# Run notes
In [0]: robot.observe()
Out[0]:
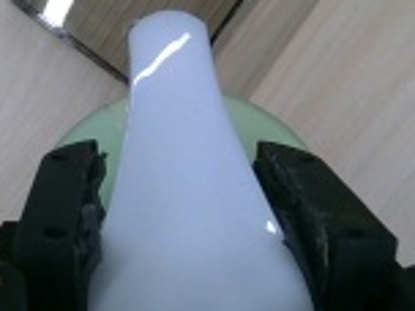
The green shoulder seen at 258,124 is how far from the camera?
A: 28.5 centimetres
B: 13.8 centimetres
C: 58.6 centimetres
B
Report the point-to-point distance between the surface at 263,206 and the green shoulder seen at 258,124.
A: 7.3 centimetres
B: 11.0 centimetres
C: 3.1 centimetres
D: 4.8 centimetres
D
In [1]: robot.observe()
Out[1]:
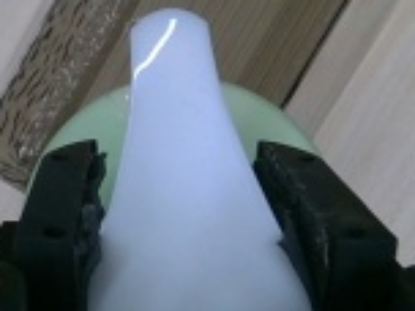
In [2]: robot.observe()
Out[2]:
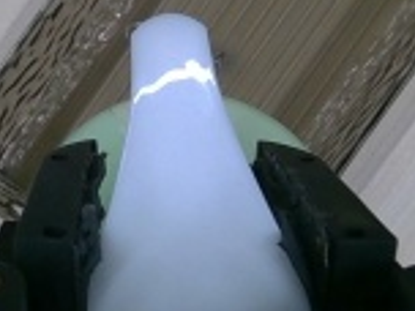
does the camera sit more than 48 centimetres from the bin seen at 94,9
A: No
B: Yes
A
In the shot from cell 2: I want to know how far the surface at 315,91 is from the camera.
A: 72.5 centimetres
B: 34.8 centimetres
B
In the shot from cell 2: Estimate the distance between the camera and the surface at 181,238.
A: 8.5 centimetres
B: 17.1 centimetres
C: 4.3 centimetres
A
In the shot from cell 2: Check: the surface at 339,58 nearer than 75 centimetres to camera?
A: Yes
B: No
A
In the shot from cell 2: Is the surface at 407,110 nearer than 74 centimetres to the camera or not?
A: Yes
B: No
A
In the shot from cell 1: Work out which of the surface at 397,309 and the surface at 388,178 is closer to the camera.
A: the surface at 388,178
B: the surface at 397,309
B
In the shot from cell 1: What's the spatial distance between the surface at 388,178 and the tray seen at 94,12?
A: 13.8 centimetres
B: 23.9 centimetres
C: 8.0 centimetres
B
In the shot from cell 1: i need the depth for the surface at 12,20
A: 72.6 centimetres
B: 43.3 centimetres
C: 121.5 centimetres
B
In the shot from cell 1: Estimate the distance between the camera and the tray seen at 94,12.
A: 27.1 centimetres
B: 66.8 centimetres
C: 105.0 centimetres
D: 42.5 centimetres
D
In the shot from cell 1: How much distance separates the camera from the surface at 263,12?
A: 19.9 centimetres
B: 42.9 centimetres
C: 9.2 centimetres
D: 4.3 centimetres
B
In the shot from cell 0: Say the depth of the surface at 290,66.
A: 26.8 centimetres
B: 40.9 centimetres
B
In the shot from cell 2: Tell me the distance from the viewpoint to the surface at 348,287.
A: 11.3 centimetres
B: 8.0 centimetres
B
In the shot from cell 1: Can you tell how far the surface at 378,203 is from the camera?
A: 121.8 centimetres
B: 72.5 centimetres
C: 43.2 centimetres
C
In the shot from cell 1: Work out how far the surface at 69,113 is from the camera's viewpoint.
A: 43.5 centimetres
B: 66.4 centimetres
A
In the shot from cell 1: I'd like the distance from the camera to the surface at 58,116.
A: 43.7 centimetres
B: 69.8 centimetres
A
